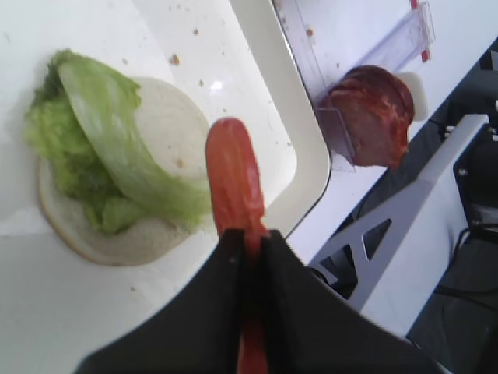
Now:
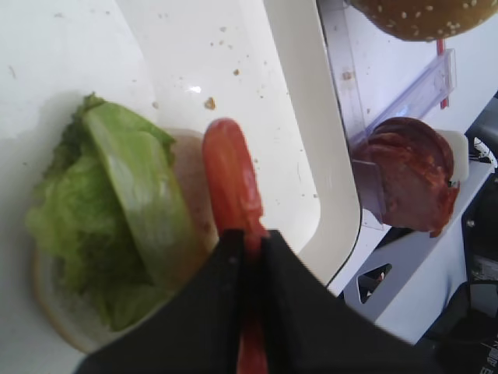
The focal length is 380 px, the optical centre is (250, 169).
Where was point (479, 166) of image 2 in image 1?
[473, 117]
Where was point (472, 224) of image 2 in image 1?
[464, 172]
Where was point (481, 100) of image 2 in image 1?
[472, 54]
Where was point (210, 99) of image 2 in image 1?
[174, 56]
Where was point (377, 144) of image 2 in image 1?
[336, 90]
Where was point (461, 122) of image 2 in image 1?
[448, 77]
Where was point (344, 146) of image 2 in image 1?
[303, 93]
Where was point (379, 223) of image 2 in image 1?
[351, 165]
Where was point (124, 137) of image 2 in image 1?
[92, 81]
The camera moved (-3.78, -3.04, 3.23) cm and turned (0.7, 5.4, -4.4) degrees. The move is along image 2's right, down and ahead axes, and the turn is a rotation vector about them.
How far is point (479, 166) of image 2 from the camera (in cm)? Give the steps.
Same point in image 1: (473, 117)
Lens distortion: small
Without the rotation = (473, 117) rotated by (-0.7, -5.4, 4.4) degrees = (430, 139)
Parallax in x = 430 − 479 = -49 px
Pixels from centre = 430 − 250 = 180 px
Depth = (focal length × move right − pixels from centre × move ahead) / parallax = (380 × (-3.78) − 180 × 3.23) / (-49) = (-1436.4 − 581.4) / (-49) = -2017.8 / (-49) = 41.2 cm
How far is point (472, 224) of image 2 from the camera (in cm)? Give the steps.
Same point in image 1: (464, 172)
Lens distortion: small
Without the rotation = (464, 172) rotated by (-0.7, -5.4, 4.4) degrees = (418, 191)
Parallax in x = 418 − 472 = -54 px
Pixels from centre = 418 − 250 = 168 px
Depth = (focal length × move right − pixels from centre × move ahead) / parallax = (380 × (-3.78) − 168 × 3.23) / (-54) = (-1436.4 − 542.64) / (-54) = -1979.04 / (-54) = 36.6 cm
